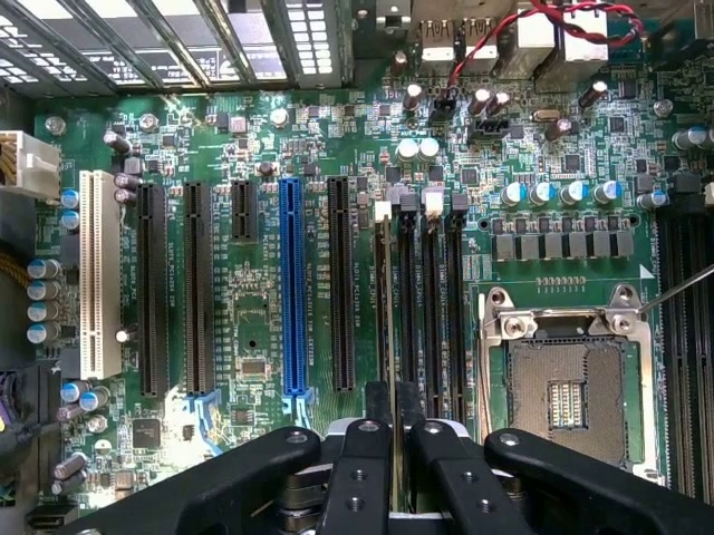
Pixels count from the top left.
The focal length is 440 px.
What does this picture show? A black gripper holds a thin, upright piece over a green computer motherboard with expansion slots, memory slots and a processor socket.
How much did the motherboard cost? Can't tell from the photo.
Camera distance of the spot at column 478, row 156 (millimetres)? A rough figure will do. 192mm
